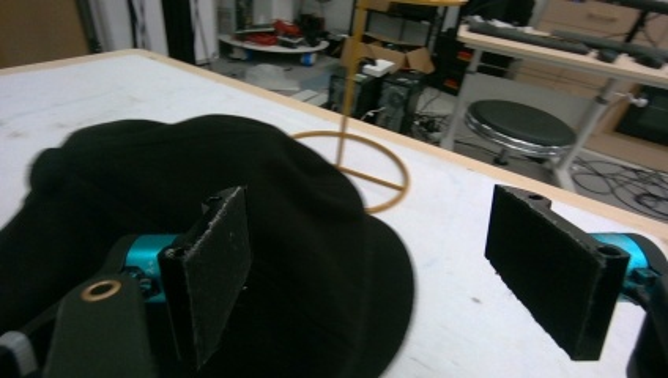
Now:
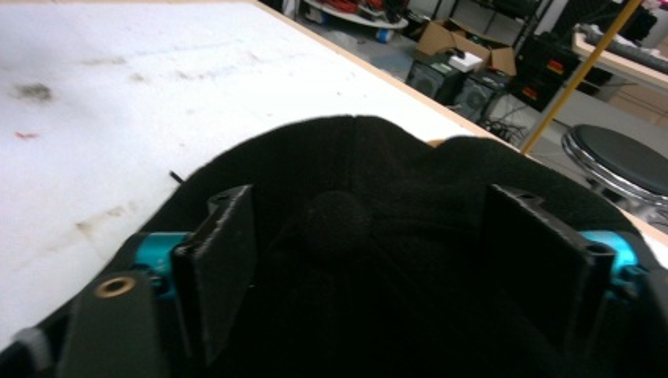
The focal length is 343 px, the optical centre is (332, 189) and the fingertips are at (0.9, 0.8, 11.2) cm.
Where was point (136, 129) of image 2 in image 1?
[11, 175]
